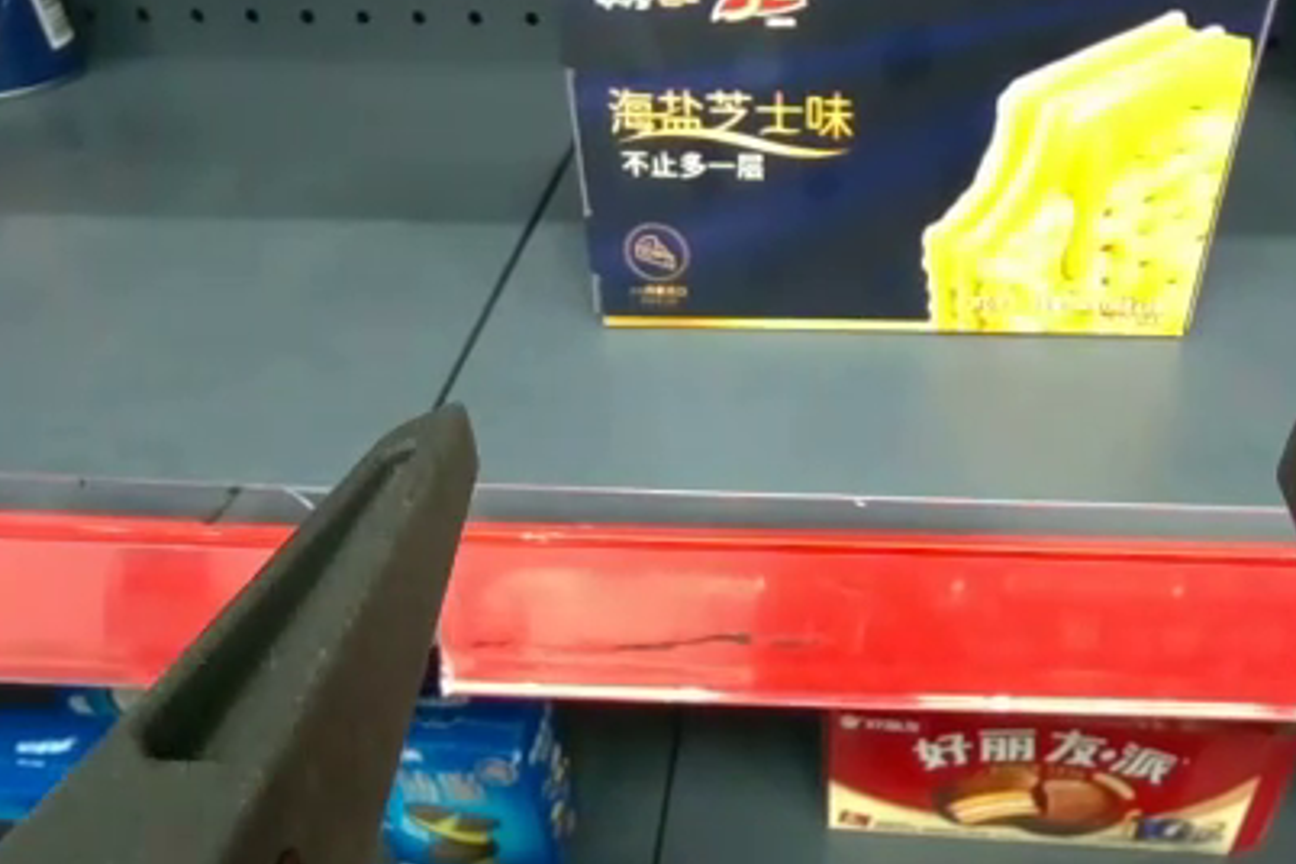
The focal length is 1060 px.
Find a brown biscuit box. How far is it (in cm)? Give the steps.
Position in the image: (997, 778)
Endpoints: (830, 765), (1281, 790)
Size in pixels = sqrt((1281 - 830)^2 + (790 - 765)^2) = 452 px
Actual size: about 25.9 cm
Depth = focal length * actual size / size in pixels = 1060 * 25.9 / 452 = 60.7 cm
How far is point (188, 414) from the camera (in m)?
0.275
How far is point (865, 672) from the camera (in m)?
0.259
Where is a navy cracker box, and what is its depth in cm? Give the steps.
Position in the image: (913, 88)
Endpoints: (575, 116), (1242, 116)
Size in pixels = 1242 - 575 = 667 px
Actual size: about 17.6 cm
Depth = focal length * actual size / size in pixels = 1060 * 17.6 / 667 = 28.0 cm
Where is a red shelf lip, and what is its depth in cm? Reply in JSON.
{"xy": [598, 610], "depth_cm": 25.4}
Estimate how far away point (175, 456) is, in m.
0.261
